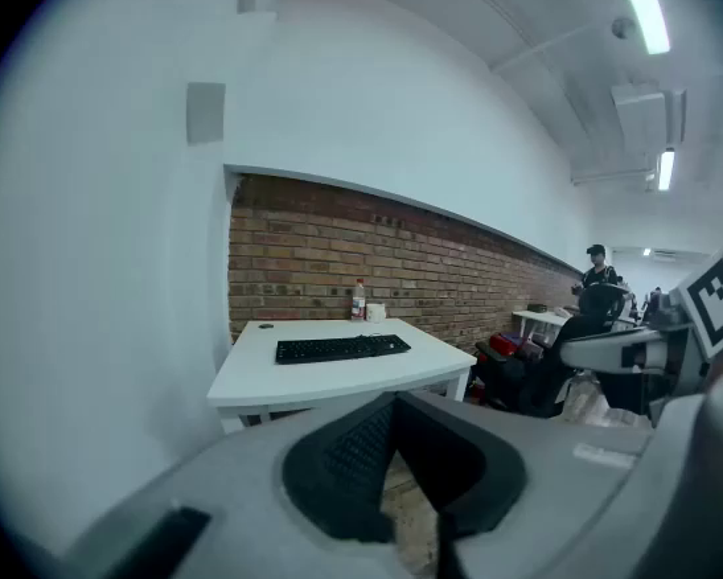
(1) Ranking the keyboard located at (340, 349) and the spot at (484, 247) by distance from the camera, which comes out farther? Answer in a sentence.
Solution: The farther one is the spot at (484, 247).
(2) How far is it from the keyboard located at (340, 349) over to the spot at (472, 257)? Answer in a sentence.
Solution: My estimate is 1.24 meters.
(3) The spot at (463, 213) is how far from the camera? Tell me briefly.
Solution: Maybe 1.08 meters.
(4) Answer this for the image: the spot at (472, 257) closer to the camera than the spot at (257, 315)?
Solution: Nope.
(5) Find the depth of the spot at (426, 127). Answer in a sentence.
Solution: It's about 0.92 meters away.
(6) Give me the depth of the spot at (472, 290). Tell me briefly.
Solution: Roughly 1.39 meters.
